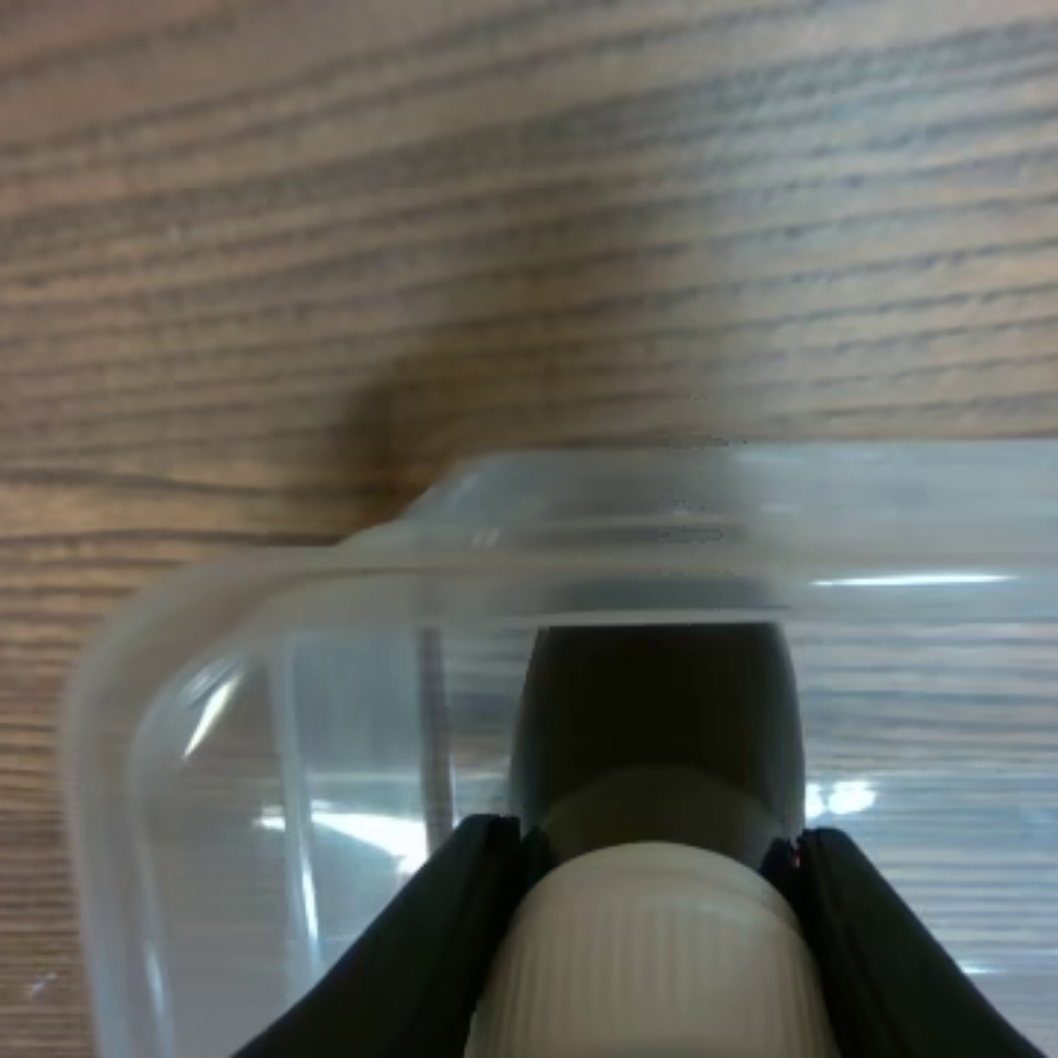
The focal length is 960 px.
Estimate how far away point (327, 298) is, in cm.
16.9
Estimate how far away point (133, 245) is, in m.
0.166
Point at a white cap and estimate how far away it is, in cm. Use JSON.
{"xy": [653, 965], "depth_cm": 7.1}
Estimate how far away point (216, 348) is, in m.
0.171
